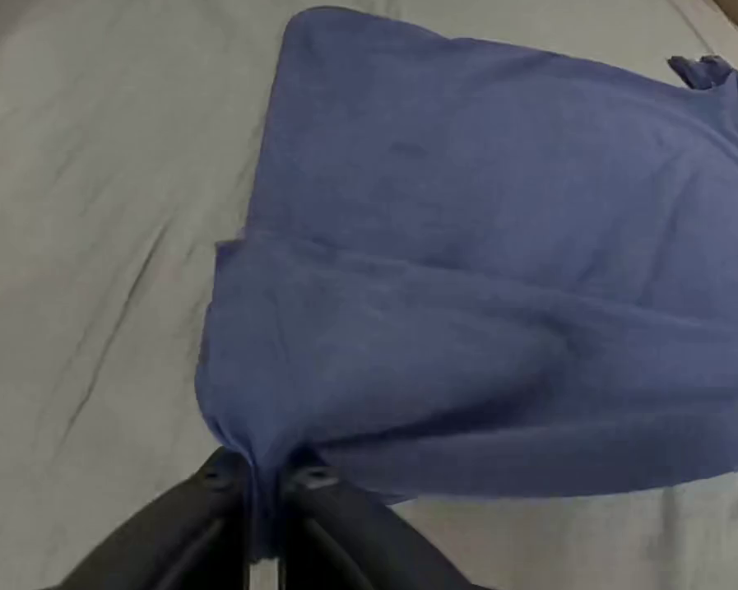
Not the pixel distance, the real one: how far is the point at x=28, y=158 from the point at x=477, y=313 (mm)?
approximately 284 mm

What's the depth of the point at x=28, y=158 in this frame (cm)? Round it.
approximately 24 cm

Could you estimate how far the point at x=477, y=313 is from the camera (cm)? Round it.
approximately 22 cm

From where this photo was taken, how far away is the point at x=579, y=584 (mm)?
approximately 181 mm

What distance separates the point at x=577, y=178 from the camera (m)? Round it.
approximately 0.28 m

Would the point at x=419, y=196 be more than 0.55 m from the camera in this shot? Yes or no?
no

